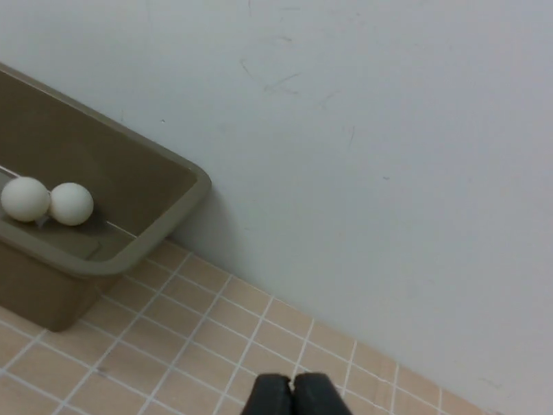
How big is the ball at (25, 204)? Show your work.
Real size: about 4.0 cm
Opposite edges: (25, 177), (25, 221)
Size in the image = 221 - 177 = 44 px
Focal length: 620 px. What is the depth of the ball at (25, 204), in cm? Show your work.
Depth = focal length * real size / size in the image = 620 * 4.0 / 44 = 56.4 cm
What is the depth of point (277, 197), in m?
0.602
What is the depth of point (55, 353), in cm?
46.6
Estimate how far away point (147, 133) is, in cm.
61.2
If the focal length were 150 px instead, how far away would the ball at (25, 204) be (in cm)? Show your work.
Depth = focal length * real size / size in the image = 150 * 4.0 / 44 = 13.6 cm
